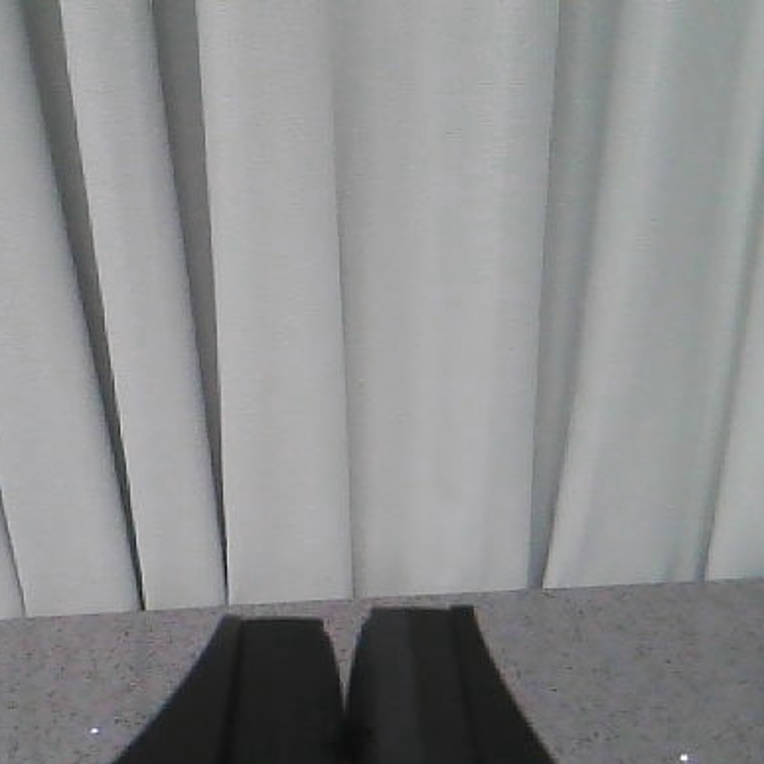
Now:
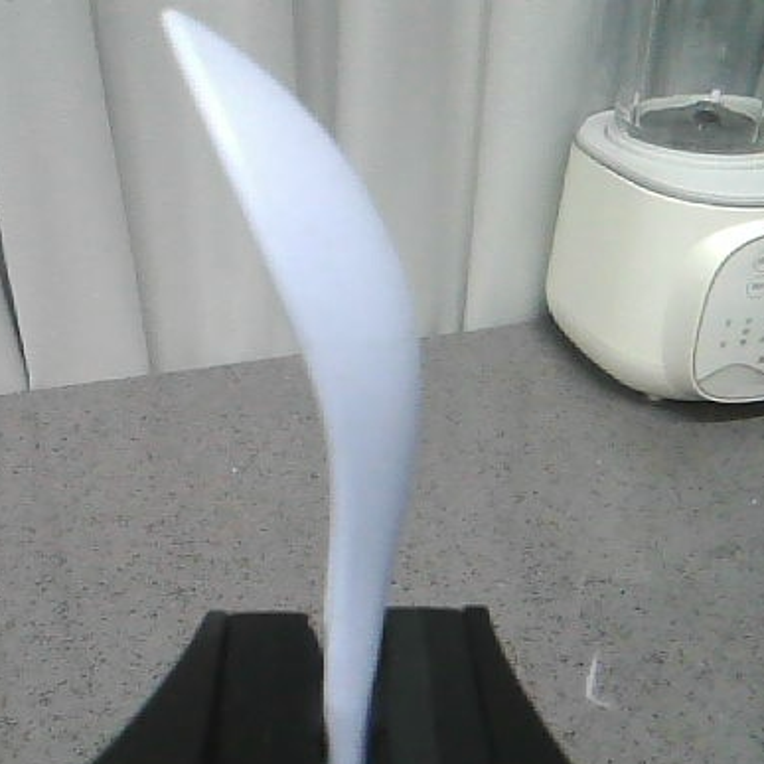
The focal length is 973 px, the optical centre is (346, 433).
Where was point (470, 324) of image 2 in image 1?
[714, 573]
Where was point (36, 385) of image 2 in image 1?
[234, 601]
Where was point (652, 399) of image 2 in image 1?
out of view
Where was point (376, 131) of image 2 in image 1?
[621, 361]
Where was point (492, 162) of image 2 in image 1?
[750, 399]
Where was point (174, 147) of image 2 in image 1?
[403, 368]
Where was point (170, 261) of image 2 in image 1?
[386, 482]
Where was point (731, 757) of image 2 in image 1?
out of view
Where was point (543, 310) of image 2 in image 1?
out of view
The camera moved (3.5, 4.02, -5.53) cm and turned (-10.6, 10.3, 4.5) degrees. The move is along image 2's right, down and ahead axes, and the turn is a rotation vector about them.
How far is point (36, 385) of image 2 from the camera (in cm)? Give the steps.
Same point in image 1: (234, 601)
Lens distortion: small
Without the rotation = (234, 601) rotated by (10.6, -10.3, -4.5) degrees = (61, 437)
Disparity in y = 437 - 385 = 52 px
Pixels from centre = 437 - 433 = 4 px
Depth = (focal length * move down - pixels from centre * move ahead) / disparity = (973 * 4.02 - 4 * (-5.53)) / 52 = (3911.46 - (-22.12)) / 52 = 3933.58 / 52 = 75.6 cm
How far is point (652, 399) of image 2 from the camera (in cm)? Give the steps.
Same point in image 1: out of view, so can't triangulate
Estimated depth ≈ 74.1 cm
